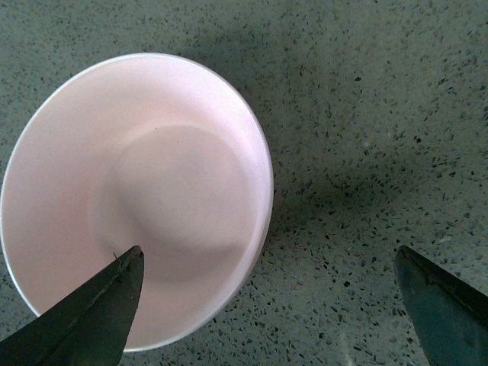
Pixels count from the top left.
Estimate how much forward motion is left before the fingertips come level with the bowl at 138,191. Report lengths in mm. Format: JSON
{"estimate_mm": 67}
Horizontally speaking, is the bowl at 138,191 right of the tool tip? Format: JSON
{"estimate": false}
